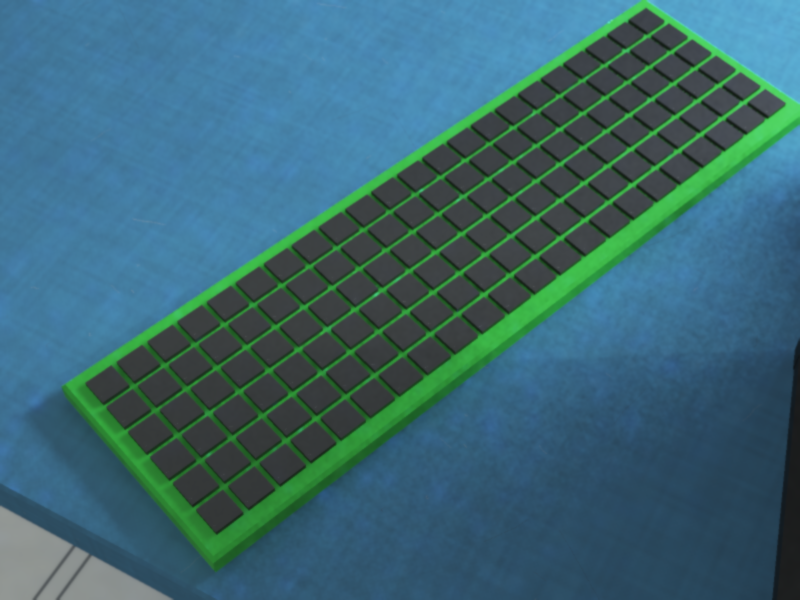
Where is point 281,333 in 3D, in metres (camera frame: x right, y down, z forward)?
(-0.062, 0.017, 0.691)

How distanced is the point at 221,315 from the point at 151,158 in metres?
0.14

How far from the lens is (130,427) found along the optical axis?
66.0cm

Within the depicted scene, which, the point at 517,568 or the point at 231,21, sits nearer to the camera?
the point at 517,568

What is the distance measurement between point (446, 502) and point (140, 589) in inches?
33.21

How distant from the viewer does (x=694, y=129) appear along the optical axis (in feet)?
2.53

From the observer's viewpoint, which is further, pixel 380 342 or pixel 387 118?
pixel 387 118

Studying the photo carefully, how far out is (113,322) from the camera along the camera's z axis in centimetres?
71.4

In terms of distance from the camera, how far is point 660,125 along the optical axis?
772mm

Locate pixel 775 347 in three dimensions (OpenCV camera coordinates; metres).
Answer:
(0.197, 0.025, 0.698)

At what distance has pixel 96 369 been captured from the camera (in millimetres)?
680

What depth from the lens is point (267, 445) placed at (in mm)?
649

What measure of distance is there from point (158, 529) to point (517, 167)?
283mm

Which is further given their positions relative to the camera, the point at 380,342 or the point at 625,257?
the point at 625,257

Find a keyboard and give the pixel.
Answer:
(422, 277)

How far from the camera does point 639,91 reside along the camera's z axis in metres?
0.79

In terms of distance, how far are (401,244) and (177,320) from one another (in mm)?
127

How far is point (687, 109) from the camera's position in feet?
2.56
